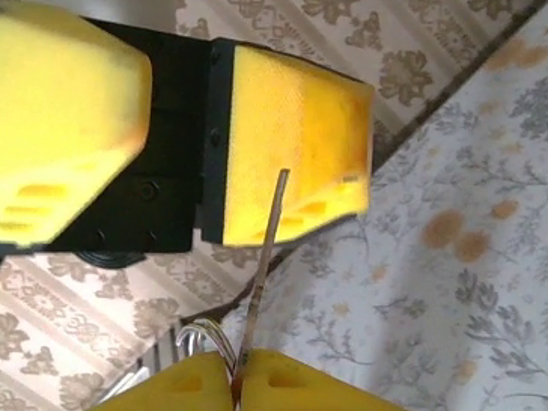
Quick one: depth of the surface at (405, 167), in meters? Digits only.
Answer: 0.614
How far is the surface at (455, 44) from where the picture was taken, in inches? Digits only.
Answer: 27.5
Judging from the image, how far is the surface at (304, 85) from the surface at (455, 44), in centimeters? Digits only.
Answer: 62.1
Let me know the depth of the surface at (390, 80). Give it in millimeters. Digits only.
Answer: 698
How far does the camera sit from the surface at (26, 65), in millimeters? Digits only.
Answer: 95
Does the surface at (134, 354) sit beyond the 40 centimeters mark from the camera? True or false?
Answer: True.
